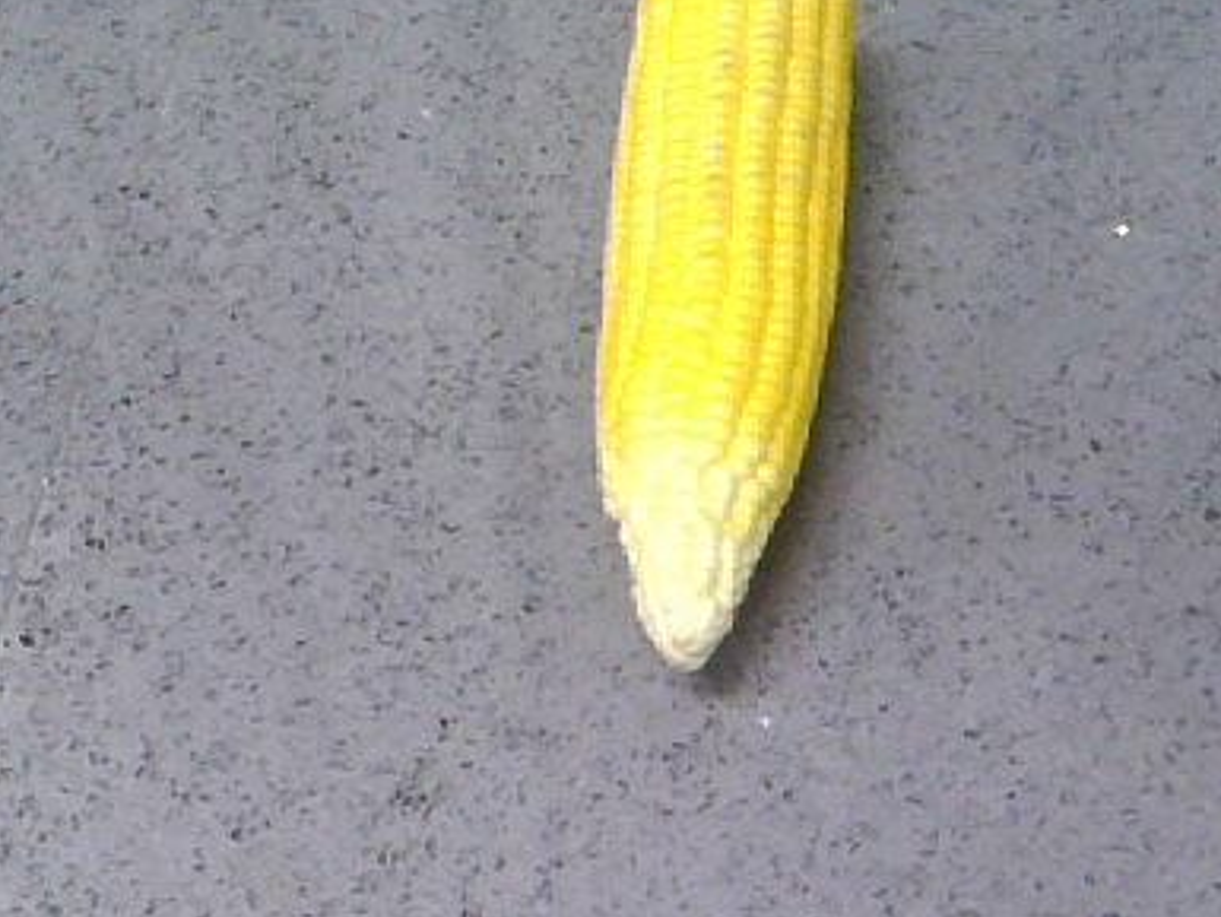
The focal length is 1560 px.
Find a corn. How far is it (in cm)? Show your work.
Pixel: (731, 150)
Edge pixels: (603, 302), (830, 321)
Size in the image = √((830 - 603)² + (321 - 302)²) = 228 px
Physical size ≈ 4.5 cm
Depth = focal length · physical size / size in the image = 1560 · 4.5 / 228 = 30.8 cm
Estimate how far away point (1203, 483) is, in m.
0.320
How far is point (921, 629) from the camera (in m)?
0.302
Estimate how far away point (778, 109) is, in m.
0.314
